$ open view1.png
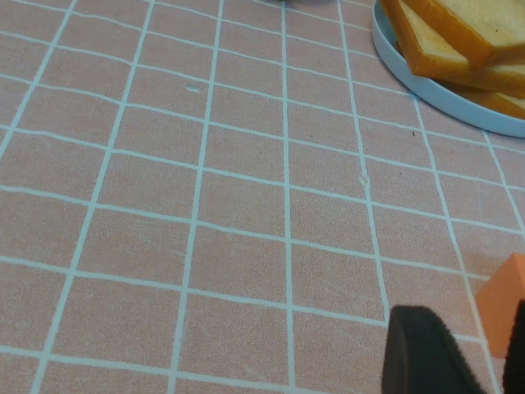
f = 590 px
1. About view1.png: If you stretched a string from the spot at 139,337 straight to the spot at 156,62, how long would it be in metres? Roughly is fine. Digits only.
0.21
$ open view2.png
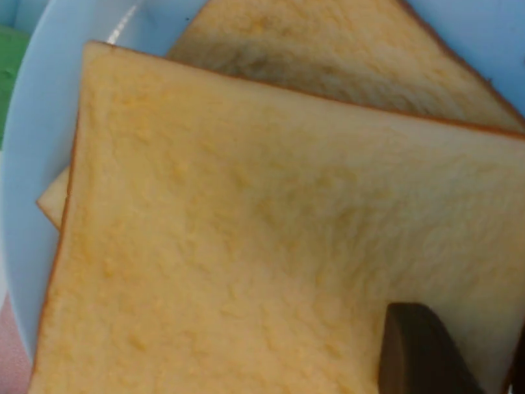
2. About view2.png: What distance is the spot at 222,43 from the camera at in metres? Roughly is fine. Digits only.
0.15
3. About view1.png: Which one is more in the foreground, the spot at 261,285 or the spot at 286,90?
spot at 261,285
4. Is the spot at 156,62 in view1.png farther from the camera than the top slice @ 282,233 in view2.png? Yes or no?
Yes
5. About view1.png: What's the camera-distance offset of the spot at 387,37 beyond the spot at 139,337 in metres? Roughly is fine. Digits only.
0.25
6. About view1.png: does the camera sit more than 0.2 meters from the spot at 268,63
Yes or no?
Yes
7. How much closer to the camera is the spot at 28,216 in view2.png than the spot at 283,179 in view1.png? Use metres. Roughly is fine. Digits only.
0.16
